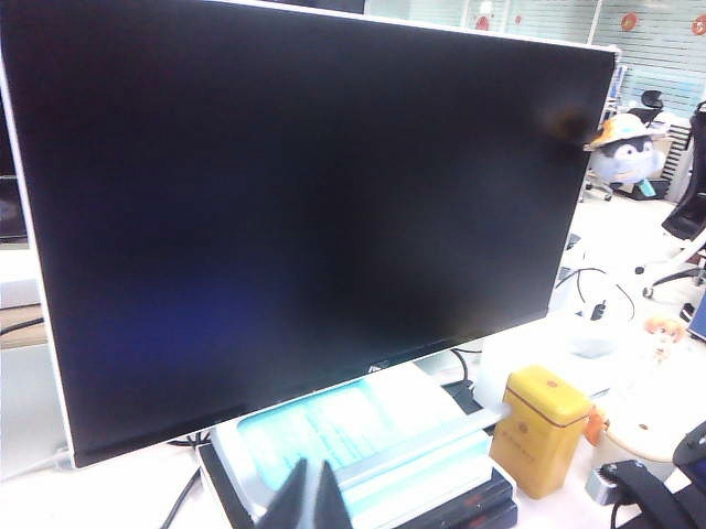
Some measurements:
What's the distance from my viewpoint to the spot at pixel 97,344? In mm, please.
333 mm.
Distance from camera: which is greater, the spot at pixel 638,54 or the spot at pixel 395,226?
The spot at pixel 638,54.
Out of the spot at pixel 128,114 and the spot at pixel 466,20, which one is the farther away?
The spot at pixel 466,20.
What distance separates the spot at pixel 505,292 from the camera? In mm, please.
565 mm.
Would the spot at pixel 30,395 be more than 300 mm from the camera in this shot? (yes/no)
Yes.
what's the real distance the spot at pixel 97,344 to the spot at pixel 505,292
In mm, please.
410 mm.
